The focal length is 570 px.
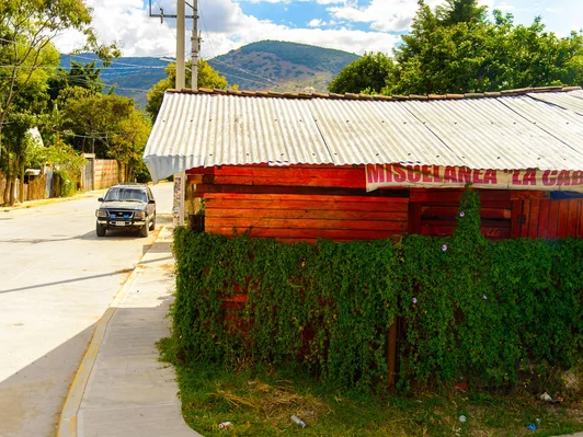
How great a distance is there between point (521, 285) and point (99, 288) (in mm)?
8864

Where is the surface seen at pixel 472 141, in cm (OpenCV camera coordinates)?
(215, -91, 684)

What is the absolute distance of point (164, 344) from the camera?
7.91m

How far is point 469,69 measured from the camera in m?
20.6

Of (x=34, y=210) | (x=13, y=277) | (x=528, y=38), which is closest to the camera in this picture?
(x=13, y=277)

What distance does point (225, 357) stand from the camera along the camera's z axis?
678 cm

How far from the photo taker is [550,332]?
6333 millimetres

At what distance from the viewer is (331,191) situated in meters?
6.88

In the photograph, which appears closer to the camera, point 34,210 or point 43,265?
point 43,265

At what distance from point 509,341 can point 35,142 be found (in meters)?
32.8

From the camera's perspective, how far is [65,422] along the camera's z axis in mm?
5552

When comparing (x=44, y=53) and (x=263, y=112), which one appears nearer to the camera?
(x=263, y=112)

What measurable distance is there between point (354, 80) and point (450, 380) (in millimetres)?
36466

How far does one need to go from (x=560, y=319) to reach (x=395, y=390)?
196 centimetres

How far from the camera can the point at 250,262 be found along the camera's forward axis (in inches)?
258

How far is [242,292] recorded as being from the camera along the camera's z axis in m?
6.77

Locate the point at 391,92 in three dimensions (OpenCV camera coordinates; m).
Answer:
(4.51, -5.68, 25.85)

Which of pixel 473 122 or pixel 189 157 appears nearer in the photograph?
pixel 189 157

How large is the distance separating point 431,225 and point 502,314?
152cm

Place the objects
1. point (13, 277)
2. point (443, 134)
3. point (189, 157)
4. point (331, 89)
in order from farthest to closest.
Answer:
1. point (331, 89)
2. point (13, 277)
3. point (443, 134)
4. point (189, 157)

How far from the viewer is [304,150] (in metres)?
6.38

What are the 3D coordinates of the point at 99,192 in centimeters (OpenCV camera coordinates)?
(-1646, -225, 4851)

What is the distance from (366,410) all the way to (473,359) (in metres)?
1.28
